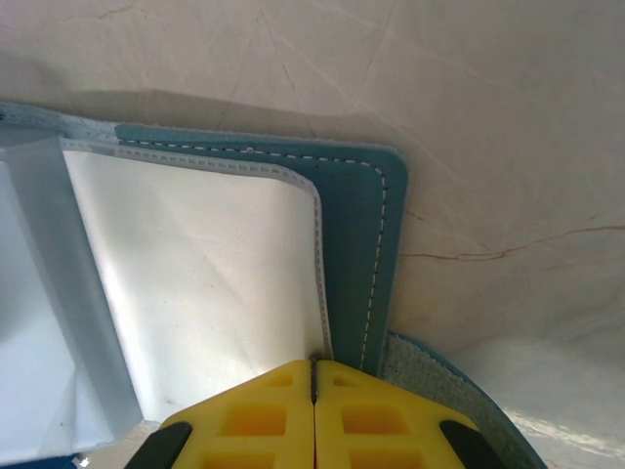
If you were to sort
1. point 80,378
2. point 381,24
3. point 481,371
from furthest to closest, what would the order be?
1. point 80,378
2. point 481,371
3. point 381,24

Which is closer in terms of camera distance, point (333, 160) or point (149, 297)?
point (333, 160)

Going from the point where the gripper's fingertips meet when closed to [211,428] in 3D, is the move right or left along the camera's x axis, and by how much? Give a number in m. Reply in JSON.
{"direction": "left", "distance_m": 0.017}

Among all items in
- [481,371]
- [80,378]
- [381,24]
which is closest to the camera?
[381,24]

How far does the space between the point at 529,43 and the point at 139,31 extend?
0.226ft

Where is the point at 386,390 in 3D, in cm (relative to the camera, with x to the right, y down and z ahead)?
(1.5, 2.9, 7.3)

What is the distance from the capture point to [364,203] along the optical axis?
71 millimetres

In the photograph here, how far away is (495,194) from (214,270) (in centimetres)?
5.9

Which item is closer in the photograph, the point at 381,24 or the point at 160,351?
the point at 381,24

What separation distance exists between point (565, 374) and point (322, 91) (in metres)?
0.072

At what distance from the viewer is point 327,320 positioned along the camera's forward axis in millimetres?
85

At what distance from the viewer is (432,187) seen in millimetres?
68

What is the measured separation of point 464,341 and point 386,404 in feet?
0.076

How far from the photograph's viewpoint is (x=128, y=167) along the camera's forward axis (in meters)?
0.080

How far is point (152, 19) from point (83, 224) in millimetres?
48

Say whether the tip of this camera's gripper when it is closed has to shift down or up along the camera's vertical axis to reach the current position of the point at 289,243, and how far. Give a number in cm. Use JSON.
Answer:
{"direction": "up", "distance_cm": 3.3}

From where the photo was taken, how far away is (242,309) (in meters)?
0.089

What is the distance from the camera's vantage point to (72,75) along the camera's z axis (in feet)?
0.278

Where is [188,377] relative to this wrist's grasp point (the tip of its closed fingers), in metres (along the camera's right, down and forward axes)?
(-0.035, 0.004, 0.013)

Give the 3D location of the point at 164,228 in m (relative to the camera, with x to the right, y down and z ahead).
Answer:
(-0.032, -0.002, 0.085)

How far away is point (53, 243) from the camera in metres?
0.087

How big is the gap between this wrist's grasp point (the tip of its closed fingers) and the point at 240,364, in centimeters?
2.0

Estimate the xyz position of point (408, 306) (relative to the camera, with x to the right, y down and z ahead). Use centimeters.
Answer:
(2.1, 1.5, 8.1)

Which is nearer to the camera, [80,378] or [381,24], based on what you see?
[381,24]

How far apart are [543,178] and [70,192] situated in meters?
0.095

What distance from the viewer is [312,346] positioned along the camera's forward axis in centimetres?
8.8

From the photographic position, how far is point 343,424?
0.211 ft
